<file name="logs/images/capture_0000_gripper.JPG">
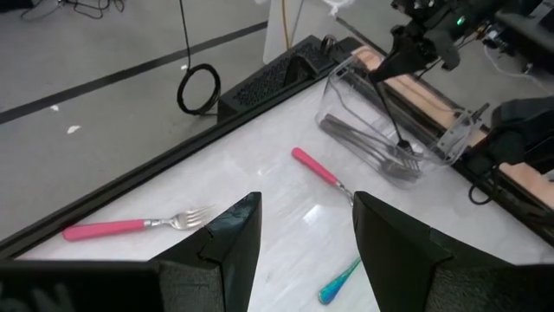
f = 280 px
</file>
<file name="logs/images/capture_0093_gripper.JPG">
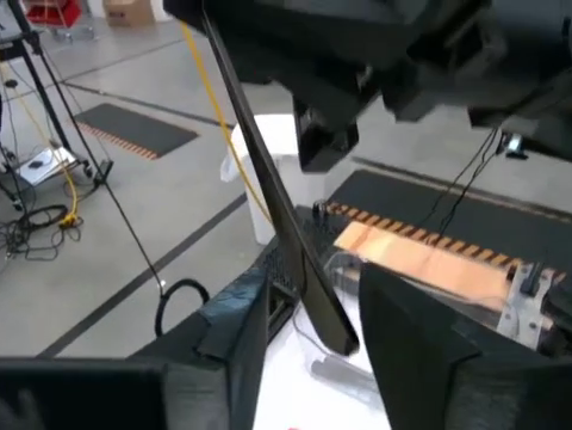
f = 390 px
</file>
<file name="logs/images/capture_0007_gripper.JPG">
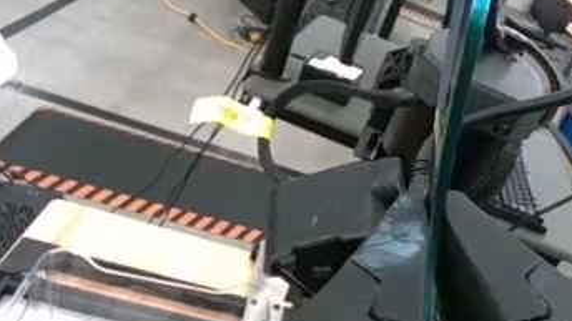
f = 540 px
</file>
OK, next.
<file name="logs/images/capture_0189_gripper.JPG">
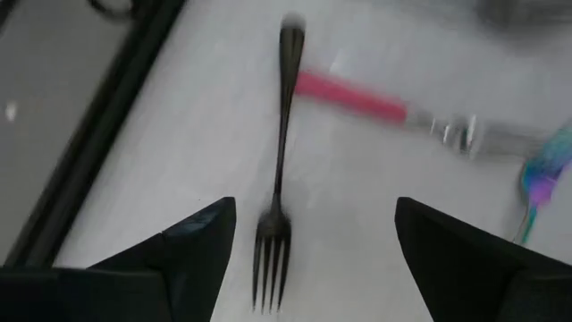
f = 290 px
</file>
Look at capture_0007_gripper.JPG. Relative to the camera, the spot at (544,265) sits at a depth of 69 mm.
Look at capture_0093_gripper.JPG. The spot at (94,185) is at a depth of 2633 mm.
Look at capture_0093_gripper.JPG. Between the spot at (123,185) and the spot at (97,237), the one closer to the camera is the spot at (97,237).
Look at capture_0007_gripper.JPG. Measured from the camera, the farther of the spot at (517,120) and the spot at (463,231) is the spot at (517,120).
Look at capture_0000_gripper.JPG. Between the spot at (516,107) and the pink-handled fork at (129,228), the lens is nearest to the pink-handled fork at (129,228).
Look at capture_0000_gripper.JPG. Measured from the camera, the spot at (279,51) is 1821 mm away.
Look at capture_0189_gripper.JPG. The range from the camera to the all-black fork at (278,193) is 212 mm.
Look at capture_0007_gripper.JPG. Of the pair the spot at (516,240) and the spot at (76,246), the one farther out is the spot at (76,246).
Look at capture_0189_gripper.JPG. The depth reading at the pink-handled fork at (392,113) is 220 mm.
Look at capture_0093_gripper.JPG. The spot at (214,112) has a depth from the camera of 3498 mm.
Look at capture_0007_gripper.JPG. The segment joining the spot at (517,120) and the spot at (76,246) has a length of 697 mm.
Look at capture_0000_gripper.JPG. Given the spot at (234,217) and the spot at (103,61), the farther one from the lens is the spot at (103,61).
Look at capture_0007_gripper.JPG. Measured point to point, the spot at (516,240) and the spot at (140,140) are 2479 mm apart.
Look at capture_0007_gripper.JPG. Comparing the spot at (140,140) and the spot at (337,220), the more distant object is the spot at (140,140).
